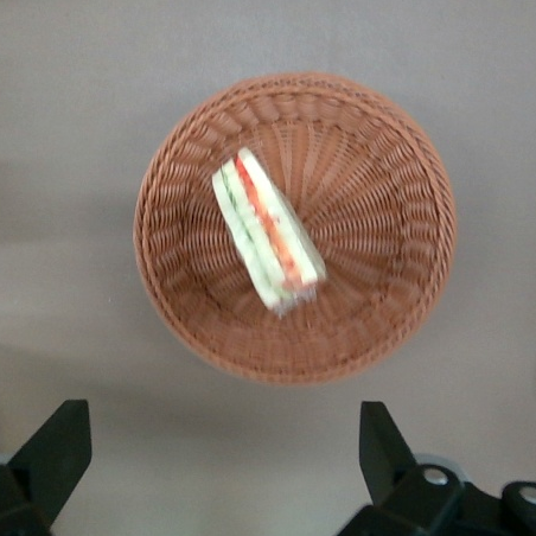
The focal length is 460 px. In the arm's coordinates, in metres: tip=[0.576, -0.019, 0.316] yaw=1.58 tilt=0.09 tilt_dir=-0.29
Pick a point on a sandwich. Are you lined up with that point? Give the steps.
Sandwich: at (285, 265)
Where the gripper would land: (253, 258)
Offset right in the image ~ 0.026 m
Offset up in the image ~ -0.002 m
Image right, in the arm's axes = (cos(yaw), sin(yaw)) = (cos(1.58), sin(1.58)) = (-0.009, 1.000)
Image up, in the arm's axes = (-sin(yaw), cos(yaw)) = (-1.000, -0.009)
Move = offset right * image right + offset up * image up = 0.026 * (-0.009, 1.000) + (-0.002) * (-1.000, -0.009) = (0.002, 0.026) m
Target = tip + move = (0.576, -0.019) + (0.002, 0.026) = (0.578, 0.007) m
Length of the move = sqrt(0.002**2 + 0.026**2) = 0.026 m
Lined up (within 0.02 m)? 0.026 >= 0.02, so no
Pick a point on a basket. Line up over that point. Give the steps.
Basket: at (361, 176)
Where the gripper would land: (253, 258)
Offset right in the image ~ 0.102 m
Offset up in the image ~ 0.058 m
Image right, in the arm's axes = (cos(yaw), sin(yaw)) = (cos(1.58), sin(1.58)) = (-0.009, 1.000)
Image up, in the arm's axes = (-sin(yaw), cos(yaw)) = (-1.000, -0.009)
Move = offset right * image right + offset up * image up = 0.102 * (-0.009, 1.000) + 0.058 * (-1.000, -0.009) = (-0.059, 0.101) m
Target = tip + move = (0.576, -0.019) + (-0.059, 0.101) = (0.517, 0.082) m
Length of the move = sqrt((-0.059)**2 + 0.101**2) = 0.117 m
Lined up already (within 0.02 m)? 0.117 >= 0.02, so no
